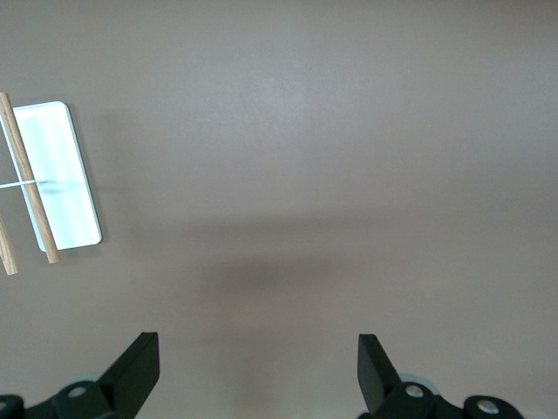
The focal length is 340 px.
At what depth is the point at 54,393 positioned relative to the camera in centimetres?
64.3

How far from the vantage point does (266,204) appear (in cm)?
58.6

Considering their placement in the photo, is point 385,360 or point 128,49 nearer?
point 385,360

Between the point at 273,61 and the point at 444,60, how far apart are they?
0.918 ft

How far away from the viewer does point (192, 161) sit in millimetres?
568

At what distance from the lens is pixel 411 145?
0.574 metres

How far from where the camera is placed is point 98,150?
1.833 ft

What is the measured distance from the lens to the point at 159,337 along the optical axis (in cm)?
62.8

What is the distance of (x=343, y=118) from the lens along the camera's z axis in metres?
0.562

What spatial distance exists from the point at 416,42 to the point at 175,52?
1.269 feet

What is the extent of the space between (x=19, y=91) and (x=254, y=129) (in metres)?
0.379

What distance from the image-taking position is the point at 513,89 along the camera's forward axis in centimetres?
56.1

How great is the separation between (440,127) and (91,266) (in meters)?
0.655

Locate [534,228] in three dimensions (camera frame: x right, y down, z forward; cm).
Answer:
(46.1, 2.7, 61.0)

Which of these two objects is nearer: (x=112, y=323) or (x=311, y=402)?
(x=112, y=323)

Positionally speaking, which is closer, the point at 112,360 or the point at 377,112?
the point at 377,112

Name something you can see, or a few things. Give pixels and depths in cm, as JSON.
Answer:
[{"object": "rack", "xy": [31, 182], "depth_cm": 46.3}]

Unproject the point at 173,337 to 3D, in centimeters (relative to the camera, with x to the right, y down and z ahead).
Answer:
(-20.1, 23.2, 62.8)
